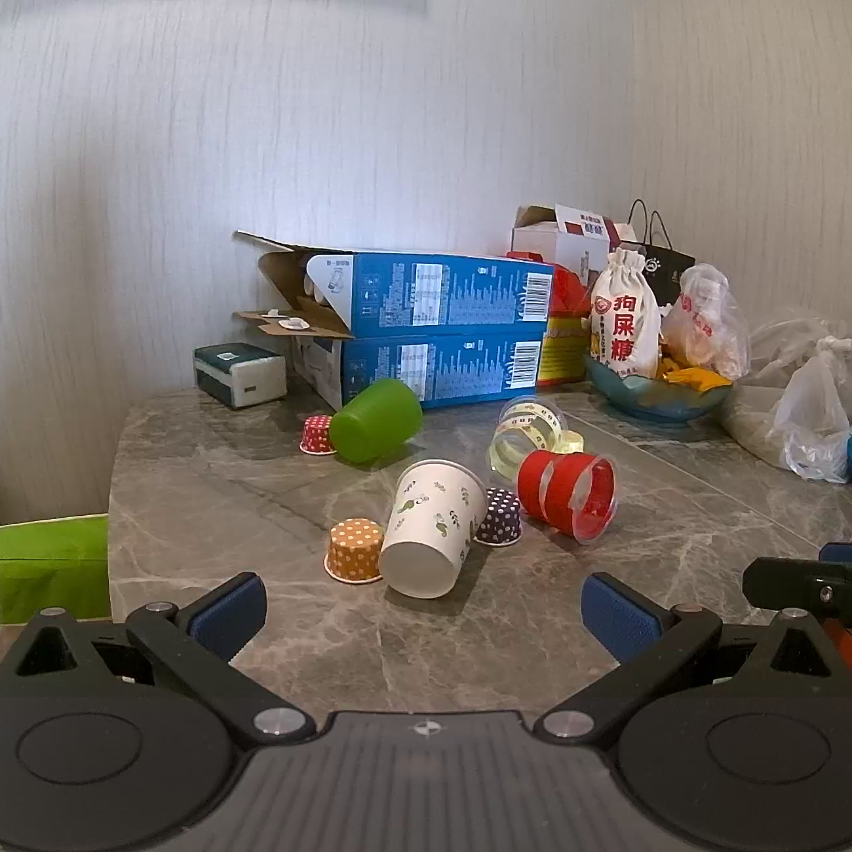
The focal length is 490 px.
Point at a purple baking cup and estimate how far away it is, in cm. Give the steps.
Location: (502, 516)
Opposite edges: (495, 547), (510, 490)
Apparent span = sqrt((510 - 495)**2 + (547 - 490)**2) = 59 px
Physical span ~ 4.9 cm
Distance from the camera = focal length * physical span / apparent span = 490 * 4.9 / 59 = 40.7 cm
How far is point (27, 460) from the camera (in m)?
0.605
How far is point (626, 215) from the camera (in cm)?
106.1
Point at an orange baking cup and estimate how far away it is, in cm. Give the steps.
Location: (356, 551)
Opposite edges: (351, 583), (356, 518)
Apparent span = sqrt((356 - 351)**2 + (583 - 518)**2) = 65 px
Physical span ~ 4.8 cm
Distance from the camera = focal length * physical span / apparent span = 490 * 4.8 / 65 = 36.2 cm
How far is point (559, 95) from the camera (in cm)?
83.0
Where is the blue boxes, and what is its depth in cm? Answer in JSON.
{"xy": [443, 328], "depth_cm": 61.9}
